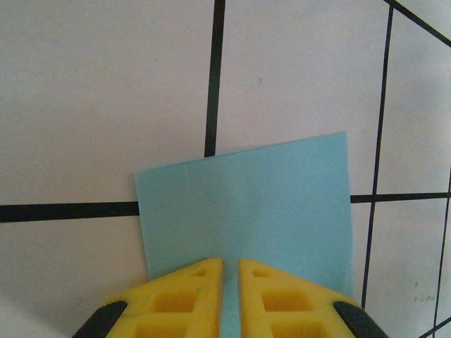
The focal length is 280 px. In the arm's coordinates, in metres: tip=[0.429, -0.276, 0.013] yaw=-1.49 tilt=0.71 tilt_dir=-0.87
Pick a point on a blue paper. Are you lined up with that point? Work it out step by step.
Blue paper: pixel (271, 204)
Where the gripper would land if lowered vertically: (224, 269)
Error right in the picture ≈ 0.021 m
Error up in the picture ≈ 0.020 m
Picture right, in the arm's axes = (cos(yaw), sin(yaw)) = (cos(-1.49), sin(-1.49)) = (0.081, -0.997)
Picture up, in the arm's axes = (-sin(yaw), cos(yaw)) = (0.997, 0.081)
Move = error right × picture right + error up × picture up = 0.021 × (0.081, -0.997) + 0.020 × (0.997, 0.081) = (0.022, -0.019) m
New position = tip + move = (0.429, -0.276) + (0.022, -0.019) = (0.451, -0.295) m
Distance to move = √(0.022² + (-0.019)²) = 0.029 m
Lined up (within 0.02 m)? 0.029 ≥ 0.02, so no
